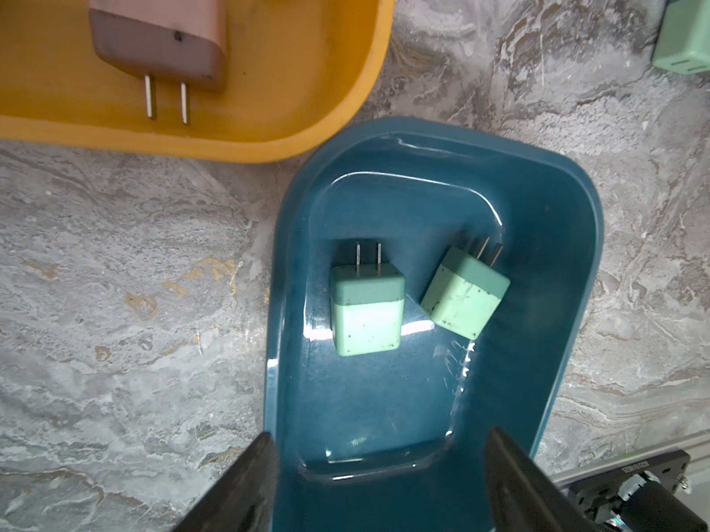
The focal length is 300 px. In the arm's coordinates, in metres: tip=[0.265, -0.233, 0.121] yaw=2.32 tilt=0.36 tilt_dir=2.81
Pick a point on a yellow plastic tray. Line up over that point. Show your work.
Yellow plastic tray: pixel (306, 48)
Spot straight below the gripper: (338, 325)
Offset right in the picture ≈ -0.005 m
Offset up in the picture ≈ 0.130 m
Picture right, in the arm's axes = (cos(yaw), sin(yaw)) = (cos(2.32), sin(2.32)) = (-0.681, 0.732)
Picture up, in the arm's axes = (-sin(yaw), cos(yaw)) = (-0.732, -0.681)
Move = offset right × picture right + offset up × picture up = -0.005 × (-0.681, 0.732) + 0.130 × (-0.732, -0.681) = (-0.092, -0.092) m
New position = tip + move = (0.265, -0.233) + (-0.092, -0.092) = (0.173, -0.325) m
Distance to move = √((-0.092)² + (-0.092)²) = 0.130 m
Lined up before the move (within 0.02 m)? 0.130 ≥ 0.02, so no
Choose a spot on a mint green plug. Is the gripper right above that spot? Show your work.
Mint green plug: pixel (466, 291)
Spot straight below the gripper: (338, 325)
Offset right in the picture ≈ 0.078 m
Offset up in the picture ≈ 0.011 m
Picture right, in the arm's axes = (cos(yaw), sin(yaw)) = (cos(2.32), sin(2.32)) = (-0.681, 0.732)
Picture up, in the arm's axes = (-sin(yaw), cos(yaw)) = (-0.732, -0.681)
Move = offset right × picture right + offset up × picture up = 0.078 × (-0.681, 0.732) + 0.011 × (-0.732, -0.681) = (-0.061, 0.050) m
New position = tip + move = (0.265, -0.233) + (-0.061, 0.050) = (0.204, -0.183) m
Distance to move = √((-0.061)² + 0.050²) = 0.079 m
Lined up (within 0.02 m)? 0.079 ≥ 0.02, so no
